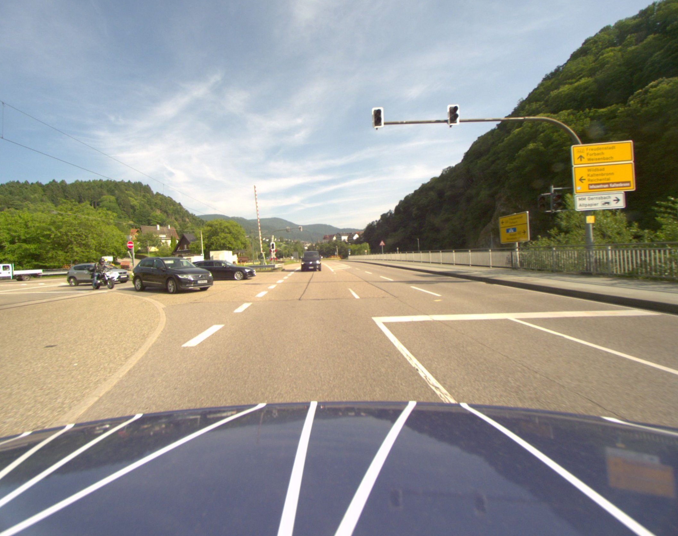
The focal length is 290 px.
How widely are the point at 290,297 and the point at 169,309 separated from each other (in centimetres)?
430

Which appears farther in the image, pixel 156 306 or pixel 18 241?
pixel 18 241

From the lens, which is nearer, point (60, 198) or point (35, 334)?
point (35, 334)

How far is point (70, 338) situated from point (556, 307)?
12.9 metres

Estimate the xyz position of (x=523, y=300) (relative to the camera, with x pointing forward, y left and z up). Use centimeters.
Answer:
(1061, -620, -109)

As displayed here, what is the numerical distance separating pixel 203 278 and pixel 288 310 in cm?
593

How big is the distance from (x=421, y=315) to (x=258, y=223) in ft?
79.8

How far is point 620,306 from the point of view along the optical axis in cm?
823

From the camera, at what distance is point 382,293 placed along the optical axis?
1357 cm

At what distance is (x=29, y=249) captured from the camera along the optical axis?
40.3m

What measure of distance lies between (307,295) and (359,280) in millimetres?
9666

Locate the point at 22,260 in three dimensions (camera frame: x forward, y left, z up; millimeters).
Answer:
(40638, 48901, 1051)

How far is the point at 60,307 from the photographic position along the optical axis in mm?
9556

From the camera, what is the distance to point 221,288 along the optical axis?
589 inches

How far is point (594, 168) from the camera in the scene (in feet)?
40.1

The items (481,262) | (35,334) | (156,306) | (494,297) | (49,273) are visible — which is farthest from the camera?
(49,273)

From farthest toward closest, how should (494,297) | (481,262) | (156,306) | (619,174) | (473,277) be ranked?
1. (481,262)
2. (473,277)
3. (619,174)
4. (494,297)
5. (156,306)

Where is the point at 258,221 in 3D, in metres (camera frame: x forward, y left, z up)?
(29.54, 8.55, 4.82)

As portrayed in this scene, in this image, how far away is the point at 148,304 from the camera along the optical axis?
9959mm

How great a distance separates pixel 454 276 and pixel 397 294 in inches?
277

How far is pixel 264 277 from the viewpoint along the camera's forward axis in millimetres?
22615

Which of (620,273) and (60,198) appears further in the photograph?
(60,198)

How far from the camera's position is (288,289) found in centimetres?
1393
